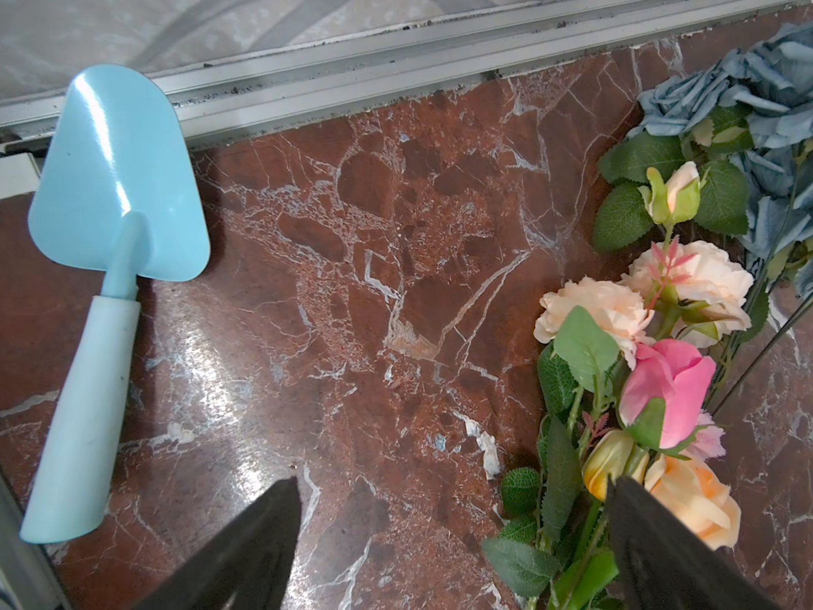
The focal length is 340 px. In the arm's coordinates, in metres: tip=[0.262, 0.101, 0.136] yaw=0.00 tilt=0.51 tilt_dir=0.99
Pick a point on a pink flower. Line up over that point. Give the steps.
Pink flower: at (674, 371)
Spot straight below the gripper: (395, 378)
Gap right in the picture ~ 0.136 m
Gap up in the picture ~ 0.013 m
Picture right, in the arm's axes = (cos(yaw), sin(yaw)) = (cos(0.00), sin(0.00)) = (1.000, 0.000)
Picture up, in the arm's axes = (-sin(yaw), cos(yaw)) = (0.000, 1.000)
Move = gap right * picture right + gap up * picture up = 0.136 * (1.000, 0.000) + 0.013 * (0.000, 1.000) = (0.136, 0.013) m
New position = tip + move = (0.262, 0.101) + (0.136, 0.013) = (0.398, 0.114) m
Length of the move = sqrt(0.136**2 + 0.013**2) = 0.137 m
Lined up before moving (within 0.02 m)? 0.137 >= 0.02, so no
